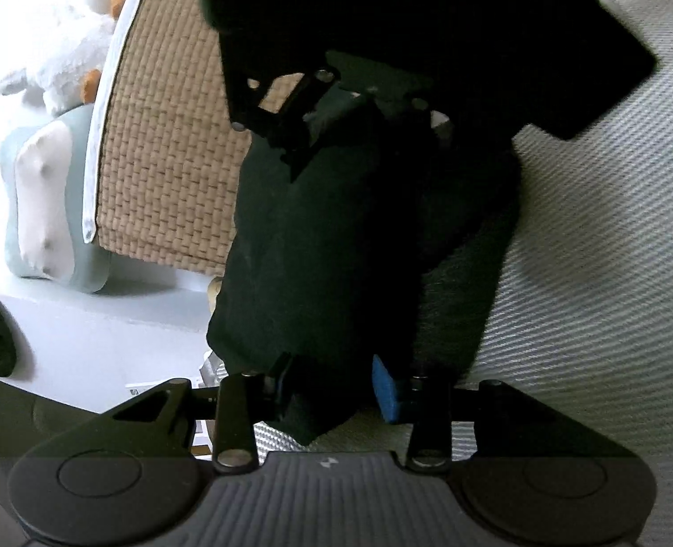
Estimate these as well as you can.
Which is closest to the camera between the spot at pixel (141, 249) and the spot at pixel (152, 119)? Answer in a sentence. Between the spot at pixel (152, 119) and the spot at pixel (141, 249), the nearer to the camera turns out to be the spot at pixel (152, 119).
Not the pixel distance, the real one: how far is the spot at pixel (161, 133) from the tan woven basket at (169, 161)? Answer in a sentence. The vector from the spot at pixel (161, 133) to the tan woven basket at (169, 161) has a length of 1.5 inches.
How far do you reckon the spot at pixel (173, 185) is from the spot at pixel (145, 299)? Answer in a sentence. A straight line from the spot at pixel (173, 185) to the spot at pixel (145, 299) would be 9.6 inches long.
